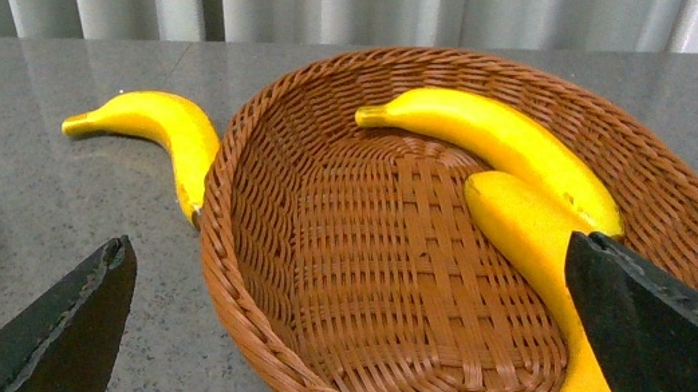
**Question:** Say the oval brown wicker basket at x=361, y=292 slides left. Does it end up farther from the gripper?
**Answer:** no

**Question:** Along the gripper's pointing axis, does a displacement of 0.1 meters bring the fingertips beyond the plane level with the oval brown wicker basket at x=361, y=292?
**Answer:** no

